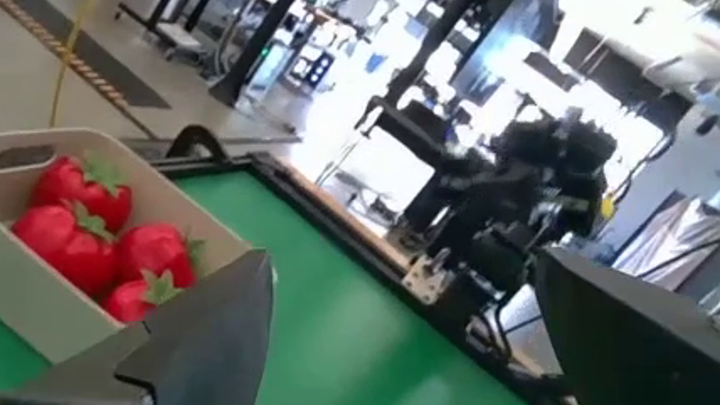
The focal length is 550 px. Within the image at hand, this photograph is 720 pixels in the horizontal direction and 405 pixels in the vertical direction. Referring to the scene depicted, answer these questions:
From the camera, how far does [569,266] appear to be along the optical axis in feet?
0.308

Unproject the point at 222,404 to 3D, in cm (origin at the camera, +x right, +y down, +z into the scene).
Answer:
(-2.0, 3.0, 8.0)

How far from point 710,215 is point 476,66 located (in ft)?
13.670

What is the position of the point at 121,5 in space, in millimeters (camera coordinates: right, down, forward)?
(-1963, -1622, 4385)

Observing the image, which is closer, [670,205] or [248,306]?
[248,306]

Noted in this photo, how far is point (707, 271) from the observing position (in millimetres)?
4389

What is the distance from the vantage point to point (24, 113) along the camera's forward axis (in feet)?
7.605

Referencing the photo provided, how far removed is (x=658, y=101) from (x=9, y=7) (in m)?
4.801

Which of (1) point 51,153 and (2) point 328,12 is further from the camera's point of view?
(2) point 328,12

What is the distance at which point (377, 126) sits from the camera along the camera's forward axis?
4.839ft

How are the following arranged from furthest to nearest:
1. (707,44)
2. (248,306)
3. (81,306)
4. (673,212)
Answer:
(673,212)
(707,44)
(81,306)
(248,306)

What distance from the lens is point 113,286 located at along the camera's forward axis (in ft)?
1.183

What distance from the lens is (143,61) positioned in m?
3.758

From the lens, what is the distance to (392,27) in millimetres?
4502

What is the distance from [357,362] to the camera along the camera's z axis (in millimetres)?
557

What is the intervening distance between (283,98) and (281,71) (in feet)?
0.762

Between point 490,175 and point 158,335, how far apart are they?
52.5 centimetres

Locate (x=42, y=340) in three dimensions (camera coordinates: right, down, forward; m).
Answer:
(-0.191, 0.083, 0.325)

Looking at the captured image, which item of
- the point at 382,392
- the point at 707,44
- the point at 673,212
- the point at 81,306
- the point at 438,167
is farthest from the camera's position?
the point at 673,212

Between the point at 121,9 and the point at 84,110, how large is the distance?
205.7cm

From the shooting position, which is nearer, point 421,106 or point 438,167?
point 438,167

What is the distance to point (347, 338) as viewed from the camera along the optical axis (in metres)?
0.584

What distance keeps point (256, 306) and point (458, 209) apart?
23.37 inches
